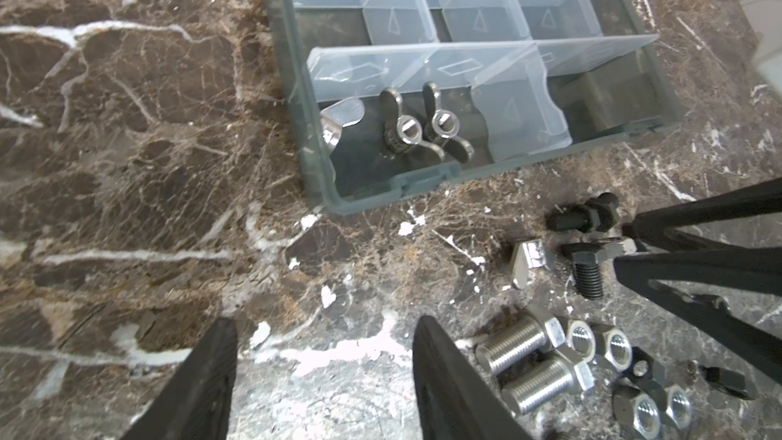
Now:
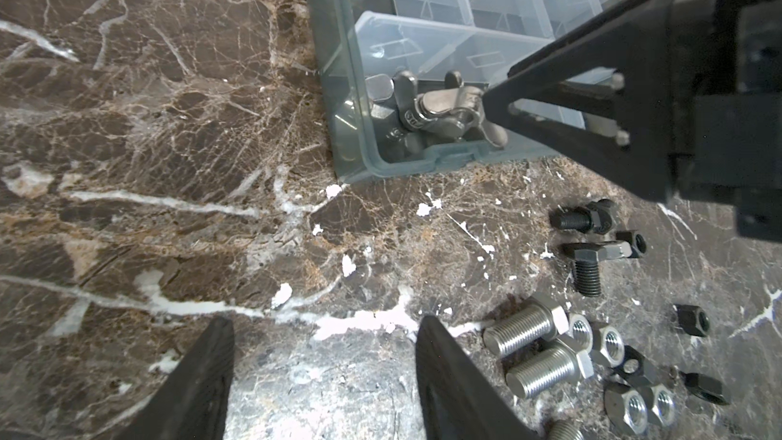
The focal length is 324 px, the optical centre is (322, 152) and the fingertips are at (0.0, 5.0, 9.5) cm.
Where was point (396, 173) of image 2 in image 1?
[357, 209]
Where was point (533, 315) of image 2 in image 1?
[527, 328]
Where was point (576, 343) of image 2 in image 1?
[574, 354]
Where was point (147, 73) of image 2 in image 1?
[111, 127]
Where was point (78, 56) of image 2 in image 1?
[42, 121]
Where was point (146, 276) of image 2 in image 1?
[122, 331]
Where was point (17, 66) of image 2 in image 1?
out of view
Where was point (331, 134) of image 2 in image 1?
[302, 164]
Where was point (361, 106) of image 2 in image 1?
[319, 144]
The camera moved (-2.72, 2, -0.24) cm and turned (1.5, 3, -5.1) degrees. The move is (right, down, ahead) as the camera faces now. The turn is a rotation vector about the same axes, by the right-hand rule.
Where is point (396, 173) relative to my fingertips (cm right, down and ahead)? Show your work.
Match in image 1: (357, 209)
Lens distortion: small
Without the rotation = (357, 209) rotated by (-1.5, -3, 5.1) degrees = (334, 220)
Disparity in x = 334 - 396 = -62 px
Pixels from centre = 334 - 322 = 12 px
Depth = (focal length · move right - pixels from centre · move ahead) / disparity = (324 · (-2.72) - 12 · (-0.24)) / (-62) = (-881.28 - (-2.88)) / (-62) = -878.4 / (-62) = 14.2 cm
Right of the camera = (x - centre x) · depth / focal length = (396 - 322) · 14.2 / 324 = 3.2 cm
Down from the camera = (y - centre y) · depth / focal length = (173 - 152) · 14.2 / 324 = 0.9 cm
Offset = (right, down, depth) - fingertips = (3.2, 0.9, 14.2) - (0.0, 5.0, 9.5) = (3.2, -4.1, 4.7) cm
Between the fingers? no
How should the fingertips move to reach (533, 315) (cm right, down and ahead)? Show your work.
Match in image 1: (527, 328)
Lens distortion: small
Without the rotation = (527, 328) rotated by (-1.5, -3, 5.1) degrees = (491, 350)
Disparity in x = 491 - 533 = -42 px
Pixels from centre = 491 - 322 = 169 px
Depth = (focal length · move right - pixels from centre · move ahead) / disparity = (324 · (-2.72) - 169 · (-0.24)) / (-42) = (-881.28 - (-40.56)) / (-42) = -840.72 / (-42) = 20.0 cm
Right of the camera ≈ 13.1 cm
Down from the camera ≈ 9.4 cm
Offset = (right, down, depth) - fingertips = (13.1, 9.4, 20.0) - (0.0, 5.0, 9.5) = (13.1, 4.4, 10.5) cm
Between the fingers? no
